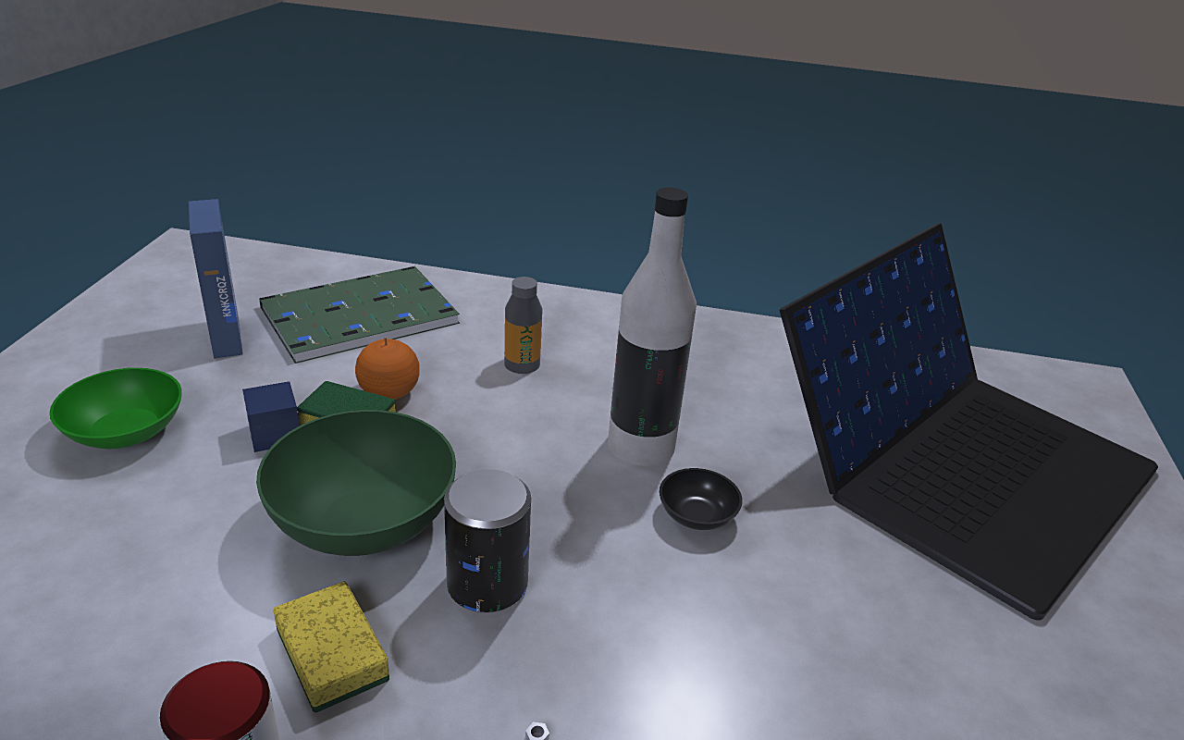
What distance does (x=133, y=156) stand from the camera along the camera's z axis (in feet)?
10.796

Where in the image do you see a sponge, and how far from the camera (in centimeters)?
[331,646], 74.1 centimeters

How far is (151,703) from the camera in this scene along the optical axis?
718 millimetres

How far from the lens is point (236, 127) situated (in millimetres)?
3602

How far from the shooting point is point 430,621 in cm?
80.4

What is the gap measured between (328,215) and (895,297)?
91.65 inches

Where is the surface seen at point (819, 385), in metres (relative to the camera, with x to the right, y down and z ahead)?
(0.236, 0.016, 0.954)

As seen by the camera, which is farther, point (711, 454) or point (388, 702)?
point (711, 454)

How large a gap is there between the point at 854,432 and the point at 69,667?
2.518 feet

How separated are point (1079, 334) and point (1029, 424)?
1826mm

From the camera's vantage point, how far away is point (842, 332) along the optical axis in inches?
38.78

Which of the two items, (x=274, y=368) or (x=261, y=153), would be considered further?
(x=261, y=153)

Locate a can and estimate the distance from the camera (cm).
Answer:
(487, 539), 76.1 cm

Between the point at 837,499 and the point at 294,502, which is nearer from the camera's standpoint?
the point at 294,502

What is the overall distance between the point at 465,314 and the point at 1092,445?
790mm

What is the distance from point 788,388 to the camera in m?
1.145

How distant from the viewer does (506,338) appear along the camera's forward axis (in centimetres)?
111.6

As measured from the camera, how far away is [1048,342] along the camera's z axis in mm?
2619

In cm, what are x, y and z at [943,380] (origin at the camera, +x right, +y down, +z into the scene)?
(42.7, 1.3, 111.5)
